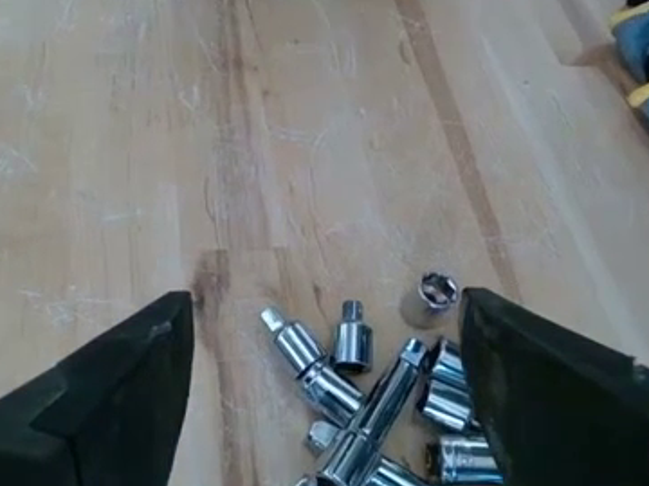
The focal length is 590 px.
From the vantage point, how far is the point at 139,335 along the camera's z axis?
3.23 inches

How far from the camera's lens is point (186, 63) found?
0.281m

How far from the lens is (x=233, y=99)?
276 mm

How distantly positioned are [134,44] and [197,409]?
18.2 centimetres

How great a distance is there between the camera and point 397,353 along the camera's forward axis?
0.224m

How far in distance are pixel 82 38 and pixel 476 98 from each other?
204 mm

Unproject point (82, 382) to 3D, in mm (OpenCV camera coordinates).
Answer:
(-29, 16, 67)

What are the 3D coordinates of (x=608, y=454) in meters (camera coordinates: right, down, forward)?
(0.033, 0.024, 0.072)

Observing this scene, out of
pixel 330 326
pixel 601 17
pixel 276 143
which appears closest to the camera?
pixel 330 326

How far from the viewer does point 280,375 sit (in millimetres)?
215

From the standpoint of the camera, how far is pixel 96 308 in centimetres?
21.0

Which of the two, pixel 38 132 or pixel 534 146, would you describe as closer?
pixel 38 132

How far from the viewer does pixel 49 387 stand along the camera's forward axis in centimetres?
6.6

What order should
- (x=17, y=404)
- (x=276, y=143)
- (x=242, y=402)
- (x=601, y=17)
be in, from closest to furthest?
(x=17, y=404)
(x=242, y=402)
(x=276, y=143)
(x=601, y=17)

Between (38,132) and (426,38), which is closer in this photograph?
(38,132)

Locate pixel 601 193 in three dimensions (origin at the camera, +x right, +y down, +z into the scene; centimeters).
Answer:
(13.4, -2.4, 29.7)

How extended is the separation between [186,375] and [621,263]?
237mm

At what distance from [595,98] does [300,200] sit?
0.188 m

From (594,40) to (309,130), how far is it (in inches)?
7.90

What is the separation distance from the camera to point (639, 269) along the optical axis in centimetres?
27.8

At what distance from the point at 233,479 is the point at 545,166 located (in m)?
0.208

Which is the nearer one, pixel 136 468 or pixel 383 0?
pixel 136 468

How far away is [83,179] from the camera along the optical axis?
0.774 feet
